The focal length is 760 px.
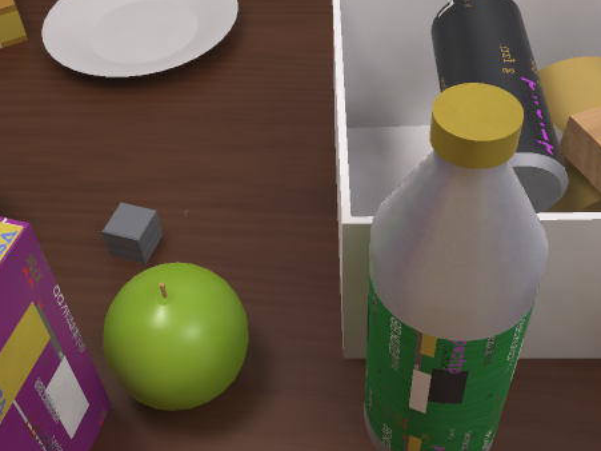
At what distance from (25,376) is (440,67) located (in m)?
0.274

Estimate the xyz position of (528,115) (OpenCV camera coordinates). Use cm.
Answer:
(11.3, -5.5, 38.0)

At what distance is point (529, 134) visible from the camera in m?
0.372

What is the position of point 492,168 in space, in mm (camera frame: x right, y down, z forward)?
(66, -20, 264)

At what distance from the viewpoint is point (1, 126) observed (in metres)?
0.600

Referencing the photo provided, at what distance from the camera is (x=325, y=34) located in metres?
0.661

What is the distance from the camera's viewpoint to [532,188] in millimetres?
379

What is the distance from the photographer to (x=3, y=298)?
12.11 inches

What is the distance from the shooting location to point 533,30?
508mm

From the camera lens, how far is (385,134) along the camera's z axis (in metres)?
0.569

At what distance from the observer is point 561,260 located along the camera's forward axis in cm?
37.9

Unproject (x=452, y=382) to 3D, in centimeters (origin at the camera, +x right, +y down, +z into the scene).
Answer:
(6.3, 6.5, 32.8)

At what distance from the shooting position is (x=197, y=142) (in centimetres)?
57.7
